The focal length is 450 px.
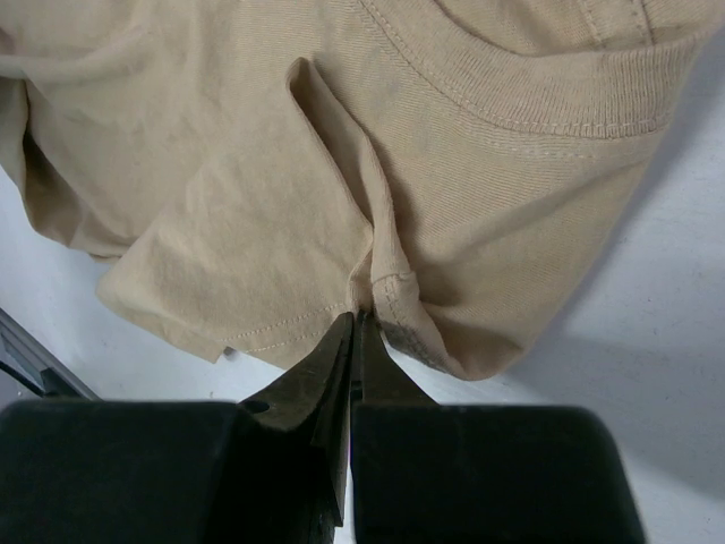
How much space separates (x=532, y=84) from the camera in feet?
0.344

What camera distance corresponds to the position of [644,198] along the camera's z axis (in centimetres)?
10.4

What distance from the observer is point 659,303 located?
0.355ft

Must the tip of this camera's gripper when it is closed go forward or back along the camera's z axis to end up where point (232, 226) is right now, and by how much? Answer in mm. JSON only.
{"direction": "forward", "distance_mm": 31}

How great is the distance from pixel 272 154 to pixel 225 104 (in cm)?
4.4

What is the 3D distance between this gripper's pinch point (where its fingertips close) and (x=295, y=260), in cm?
4.1

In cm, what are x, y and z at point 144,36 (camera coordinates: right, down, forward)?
(-10.3, -10.6, 19.9)

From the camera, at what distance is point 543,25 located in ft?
0.346

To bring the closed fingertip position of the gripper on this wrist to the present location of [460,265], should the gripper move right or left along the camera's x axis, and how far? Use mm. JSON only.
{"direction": "right", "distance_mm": 33}

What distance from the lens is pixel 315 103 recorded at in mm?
153

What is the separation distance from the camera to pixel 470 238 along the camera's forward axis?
13.0 centimetres

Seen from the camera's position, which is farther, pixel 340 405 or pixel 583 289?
pixel 583 289

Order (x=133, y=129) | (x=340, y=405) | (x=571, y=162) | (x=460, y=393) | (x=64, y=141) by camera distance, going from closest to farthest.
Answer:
(x=340, y=405)
(x=571, y=162)
(x=460, y=393)
(x=133, y=129)
(x=64, y=141)

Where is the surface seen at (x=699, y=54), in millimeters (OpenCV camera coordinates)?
(67, -44, 90)

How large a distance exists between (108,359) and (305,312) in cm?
30.5

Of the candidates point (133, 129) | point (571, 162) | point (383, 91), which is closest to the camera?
point (571, 162)

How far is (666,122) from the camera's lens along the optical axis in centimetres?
9.1

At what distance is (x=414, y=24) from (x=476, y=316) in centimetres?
8.7

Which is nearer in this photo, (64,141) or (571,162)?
(571,162)

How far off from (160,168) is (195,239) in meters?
0.064

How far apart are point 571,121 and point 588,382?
0.238 feet

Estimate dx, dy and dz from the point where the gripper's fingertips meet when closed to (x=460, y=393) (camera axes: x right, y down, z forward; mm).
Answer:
(37, 26, 9)

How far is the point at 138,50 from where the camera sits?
204mm

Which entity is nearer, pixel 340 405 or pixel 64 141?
pixel 340 405

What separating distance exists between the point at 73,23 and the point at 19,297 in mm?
431

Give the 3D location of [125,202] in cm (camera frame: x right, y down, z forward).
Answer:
(-15.0, -4.1, 26.8)

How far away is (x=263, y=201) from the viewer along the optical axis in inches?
6.67
